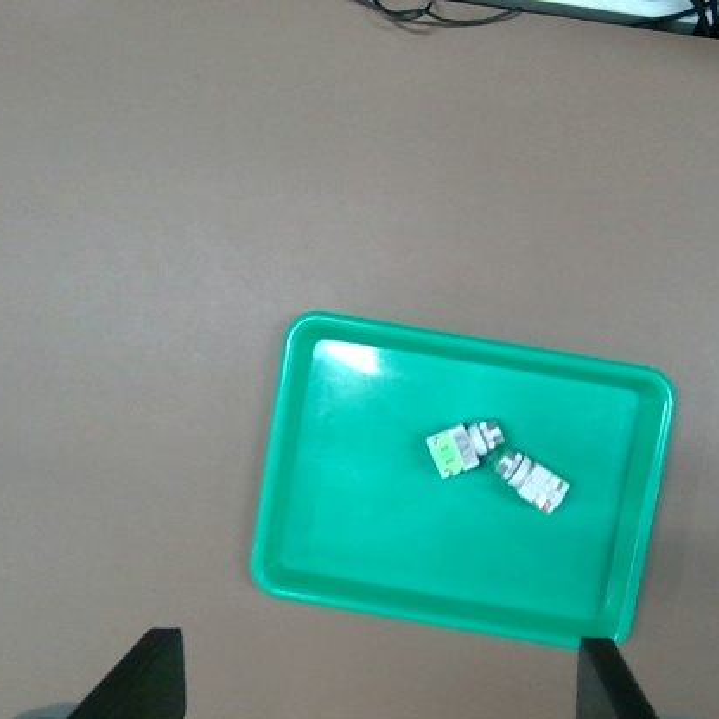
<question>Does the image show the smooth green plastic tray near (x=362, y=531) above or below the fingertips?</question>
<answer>above</answer>
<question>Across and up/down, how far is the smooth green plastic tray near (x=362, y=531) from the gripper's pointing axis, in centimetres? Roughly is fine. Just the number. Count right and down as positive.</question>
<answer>-5, 8</answer>
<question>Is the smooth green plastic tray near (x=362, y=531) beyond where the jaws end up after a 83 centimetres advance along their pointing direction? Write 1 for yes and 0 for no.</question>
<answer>0</answer>
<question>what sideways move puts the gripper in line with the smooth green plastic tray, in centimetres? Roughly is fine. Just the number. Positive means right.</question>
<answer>-5</answer>
